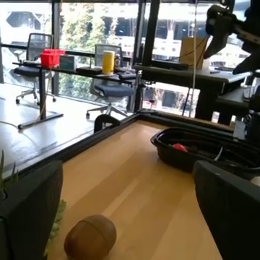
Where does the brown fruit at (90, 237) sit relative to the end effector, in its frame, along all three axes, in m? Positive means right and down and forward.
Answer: -0.029, +0.142, +0.106
